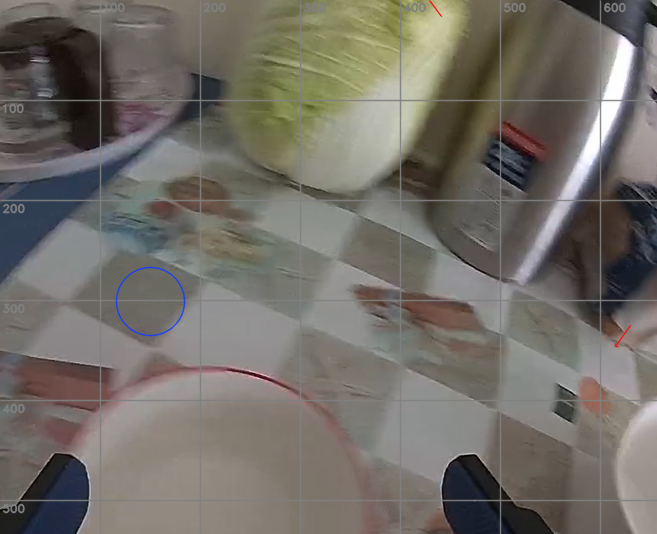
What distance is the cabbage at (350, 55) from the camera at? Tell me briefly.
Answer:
Looks like 0.27 m.
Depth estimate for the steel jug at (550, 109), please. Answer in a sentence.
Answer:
It's 0.28 m away.
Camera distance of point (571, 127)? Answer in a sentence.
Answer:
The depth is 0.28 m.
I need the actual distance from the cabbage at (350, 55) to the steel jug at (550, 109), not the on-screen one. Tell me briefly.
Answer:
0.14 m or so.
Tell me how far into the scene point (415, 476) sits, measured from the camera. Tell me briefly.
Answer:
Depth: 0.23 m.
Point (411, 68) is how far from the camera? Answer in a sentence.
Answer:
Point (411, 68) sits about 0.28 m away.
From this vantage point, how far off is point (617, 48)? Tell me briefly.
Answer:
0.25 m from the camera.
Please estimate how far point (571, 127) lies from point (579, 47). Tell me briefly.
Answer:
0.06 m or so.
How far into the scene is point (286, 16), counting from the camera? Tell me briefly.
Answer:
Roughly 0.27 m from the viewpoint.
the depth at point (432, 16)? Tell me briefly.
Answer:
Around 0.26 m.
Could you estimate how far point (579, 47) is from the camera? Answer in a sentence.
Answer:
It's roughly 0.25 m from the lens.
